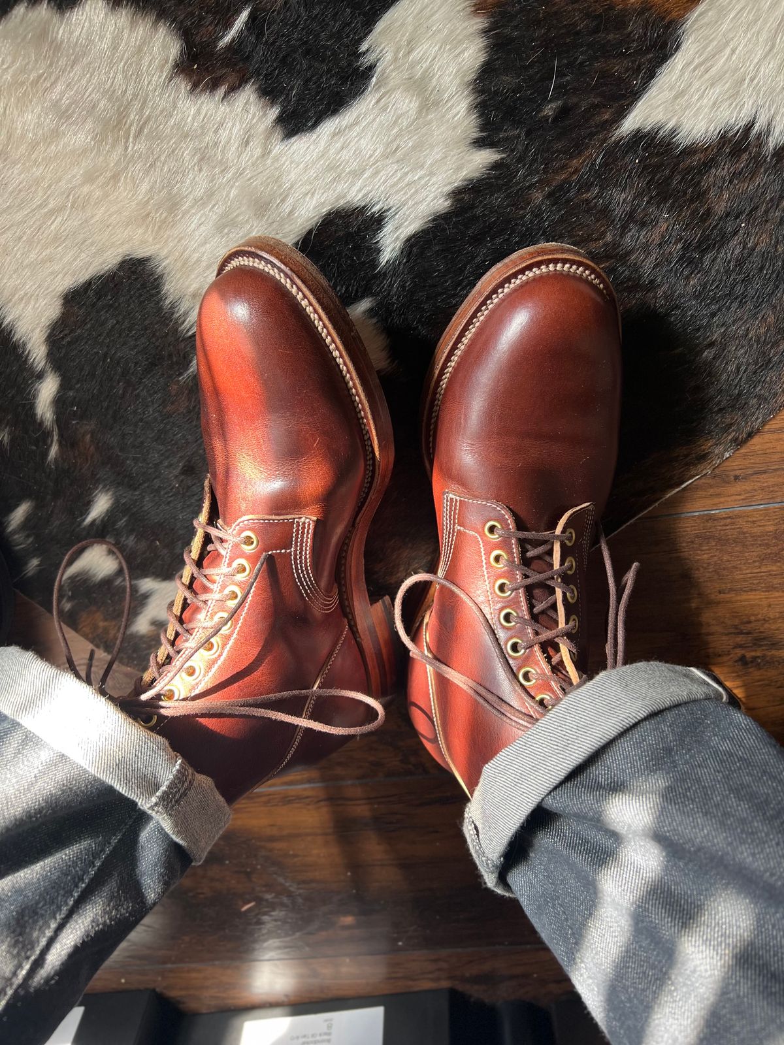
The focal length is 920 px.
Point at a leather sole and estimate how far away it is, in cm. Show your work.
Location: (377, 452)
Opposite edges: (299, 252), (393, 691)
Size in the image = sqrt((393 - 299)^2 + (691 - 252)^2) = 449 px
True size: about 25.7 cm
Distance = focal length * true size / size in the image = 920 * 25.7 / 449 = 52.7 cm
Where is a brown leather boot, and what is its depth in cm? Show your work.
Location: (278, 535)
Opposite edges: (253, 786), (295, 251)
Size in the image = sqrt((295 - 253)^2 + (786 - 251)^2) = 537 px
True size: about 29.8 cm
Distance = focal length * true size / size in the image = 920 * 29.8 / 537 = 51.1 cm
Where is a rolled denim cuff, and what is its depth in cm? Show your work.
Location: (570, 750)
Opposite edges: (465, 835), (674, 666)
Size in the image = sqrt((674 - 465)^2 + (835 - 666)^2) = 269 px
True size: about 12.0 cm
Distance = focal length * true size / size in the image = 920 * 12.0 / 269 = 41.0 cm
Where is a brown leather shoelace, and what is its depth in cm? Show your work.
Location: (191, 645)
Opposite edges: (59, 579), (363, 733)
Size in the image = sqrt((363 - 59)^2 + (733 - 579)^2) = 341 px
True size: about 18.4 cm
Distance = focal length * true size / size in the image = 920 * 18.4 / 341 = 49.6 cm
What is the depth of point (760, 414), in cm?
53.4
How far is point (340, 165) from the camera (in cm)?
51.7
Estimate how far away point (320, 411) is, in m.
0.514
